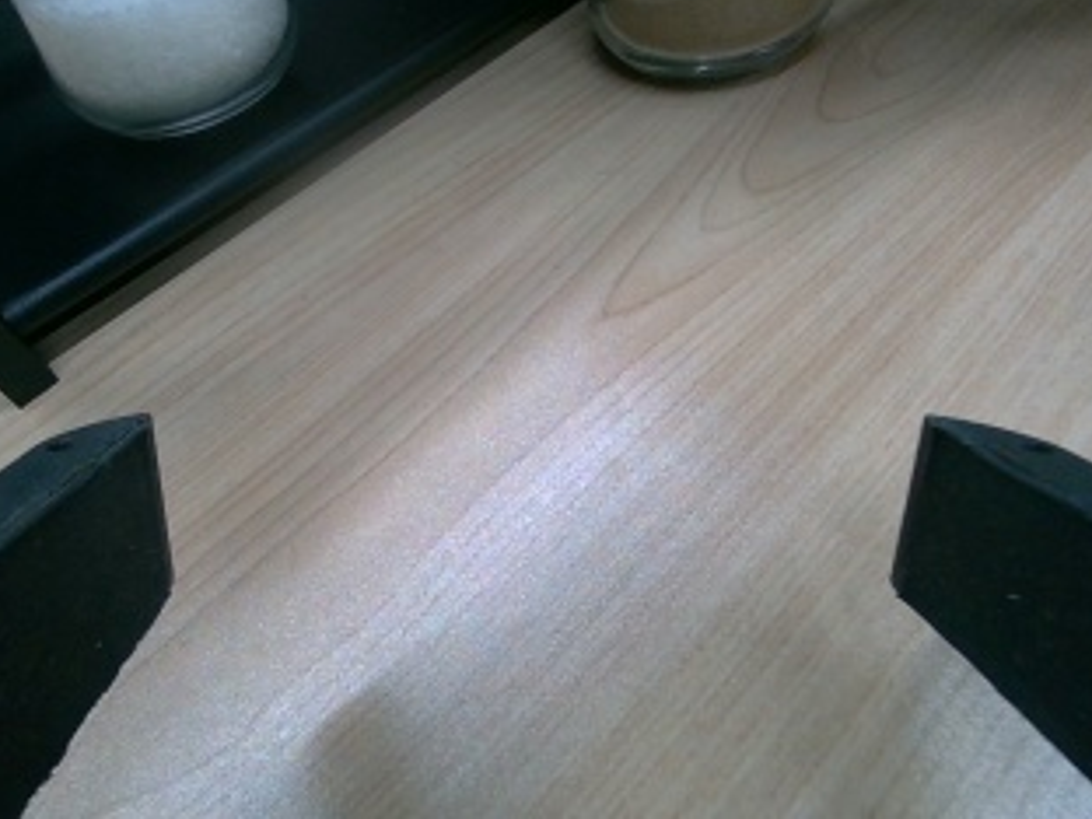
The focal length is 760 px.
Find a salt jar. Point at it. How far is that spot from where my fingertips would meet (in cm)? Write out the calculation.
Where the fingertips would meet: pixel (516, 450), depth ≈ 11.4 cm
Salt jar: pixel (166, 50), depth ≈ 17.7 cm
Forward = object depth - fingertip depth = 17.7 - 11.4 = 6.3 cm
Right of the fingertips ≈ -7.7 cm
Down from the fingertips ≈ -8.9 cm
Total distance = sqrt(forward^2 + right^2 + down^2) = sqrt(6.3^2 + (-7.7)^2 + (-8.9)^2) = 13.3 cm
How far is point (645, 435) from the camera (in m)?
0.13
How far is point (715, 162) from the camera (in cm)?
17.0
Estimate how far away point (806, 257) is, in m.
0.15
